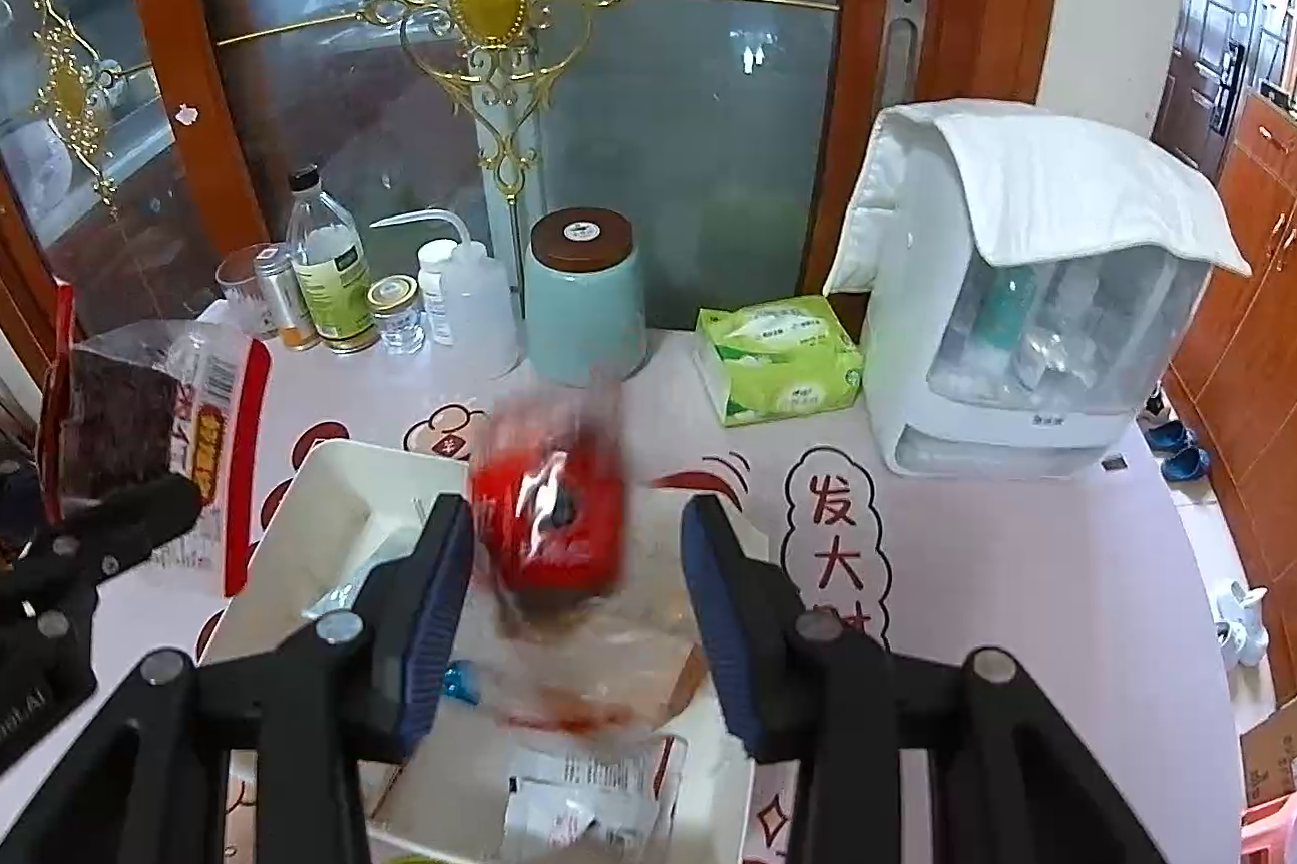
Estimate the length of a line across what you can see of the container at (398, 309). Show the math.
Physical span ≈ 8.2 cm
Opposite edges: (390, 275), (402, 355)
Span in pixels = √((402 − 390)² + (355 − 275)²) = 81 px
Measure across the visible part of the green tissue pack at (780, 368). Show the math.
Physical span ≈ 10.1 cm
Opposite edges: (771, 302), (787, 417)
Span in pixels = √((787 − 771)² + (417 − 302)²) = 116 px
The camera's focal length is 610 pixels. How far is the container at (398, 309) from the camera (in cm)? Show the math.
Distance from the camera = focal length × physical span / span in pixels = 610 × 8.2 / 81 = 61.8 cm
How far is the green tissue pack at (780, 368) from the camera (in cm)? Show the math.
Distance from the camera = focal length × physical span / span in pixels = 610 × 10.1 / 116 = 53.1 cm
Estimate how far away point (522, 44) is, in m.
0.482
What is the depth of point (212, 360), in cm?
16.2
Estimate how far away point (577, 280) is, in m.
0.490
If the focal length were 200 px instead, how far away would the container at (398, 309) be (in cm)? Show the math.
Distance from the camera = focal length × physical span / span in pixels = 200 × 8.2 / 81 = 20.2 cm
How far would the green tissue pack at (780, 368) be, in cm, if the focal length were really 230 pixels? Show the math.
Distance from the camera = focal length × physical span / span in pixels = 230 × 10.1 / 116 = 20.0 cm
